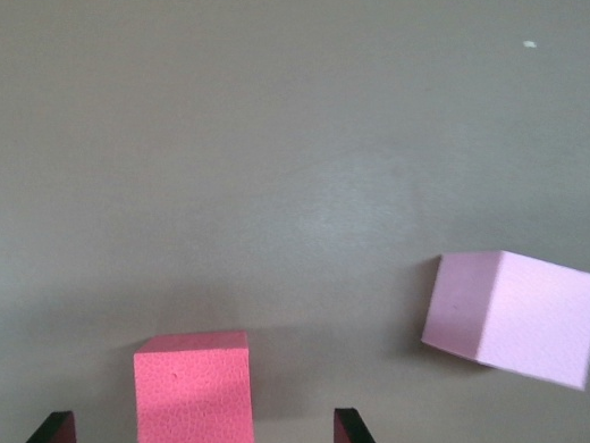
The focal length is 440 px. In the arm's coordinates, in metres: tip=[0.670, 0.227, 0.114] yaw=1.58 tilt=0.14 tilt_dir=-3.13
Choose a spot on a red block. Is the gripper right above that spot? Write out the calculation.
Red block: pixel (192, 377)
Spot straight below the gripper: (212, 377)
Error right in the image ~ -0.011 m
Error up in the image ~ 0.000 m
Image right, in the arm's axes = (cos(yaw), sin(yaw)) = (cos(1.58), sin(1.58)) = (-0.009, 1.000)
Image up, in the arm's axes = (-sin(yaw), cos(yaw)) = (-1.000, -0.009)
Move = error right * image right + error up * image up = -0.011 * (-0.009, 1.000) + 0.000 * (-1.000, -0.009) = (0.000, -0.011) m
Target = tip + move = (0.670, 0.227) + (0.000, -0.011) = (0.670, 0.216) m
Length of the move = sqrt(0.000**2 + (-0.011)**2) = 0.011 m
Lined up (within 0.02 m)? 0.011 < 0.02, so yes
